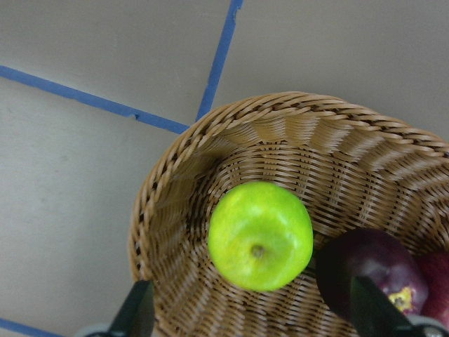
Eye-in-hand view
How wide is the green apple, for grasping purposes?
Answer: 8 cm
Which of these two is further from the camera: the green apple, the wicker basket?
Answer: The wicker basket
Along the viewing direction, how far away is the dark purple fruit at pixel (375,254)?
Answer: 24 cm
